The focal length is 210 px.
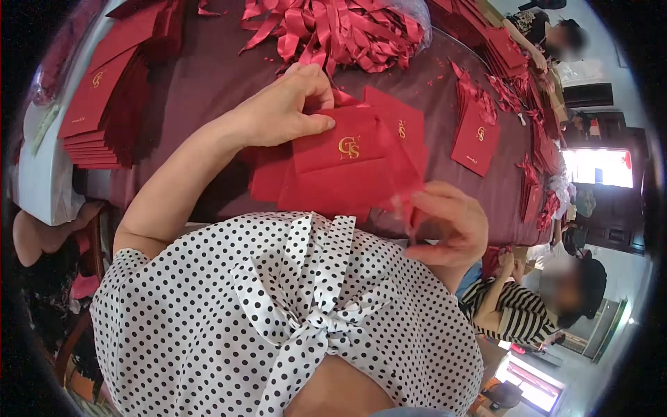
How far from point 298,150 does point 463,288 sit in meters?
0.91

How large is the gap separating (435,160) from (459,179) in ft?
0.28

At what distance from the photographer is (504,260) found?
62.4cm

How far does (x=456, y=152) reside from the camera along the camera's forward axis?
36.9cm

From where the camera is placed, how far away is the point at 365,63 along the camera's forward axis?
11.33 inches

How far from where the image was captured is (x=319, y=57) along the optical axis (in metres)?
0.26

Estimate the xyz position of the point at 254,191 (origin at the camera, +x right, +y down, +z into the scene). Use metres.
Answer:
(-0.096, -0.020, 0.249)

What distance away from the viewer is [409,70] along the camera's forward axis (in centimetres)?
33.9

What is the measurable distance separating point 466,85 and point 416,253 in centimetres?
42.4

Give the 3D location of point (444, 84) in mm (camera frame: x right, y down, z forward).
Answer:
(248, -273, 368)

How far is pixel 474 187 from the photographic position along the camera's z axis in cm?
41.4

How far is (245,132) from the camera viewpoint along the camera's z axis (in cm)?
16.2

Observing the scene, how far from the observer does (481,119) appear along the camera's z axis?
0.34 m

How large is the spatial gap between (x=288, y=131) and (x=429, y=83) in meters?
0.35

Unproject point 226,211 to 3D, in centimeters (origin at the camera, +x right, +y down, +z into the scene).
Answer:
(-14.0, 0.4, 25.5)

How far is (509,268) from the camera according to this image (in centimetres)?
60.3
